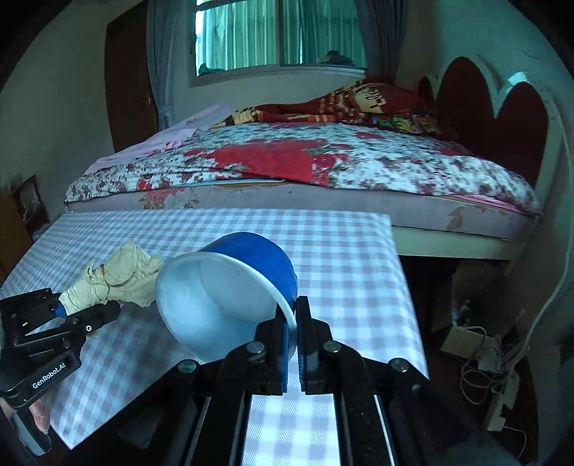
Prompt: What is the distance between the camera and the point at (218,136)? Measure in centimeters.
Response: 77.8 centimeters

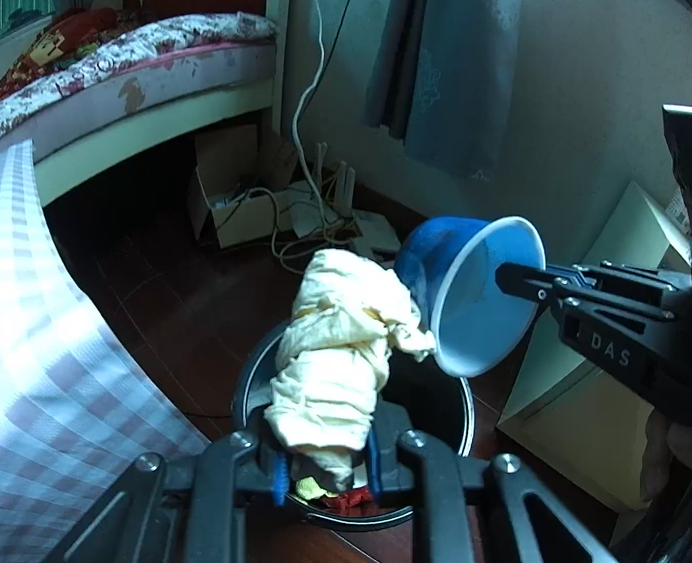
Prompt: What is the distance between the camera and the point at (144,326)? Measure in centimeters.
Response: 55.4 centimeters

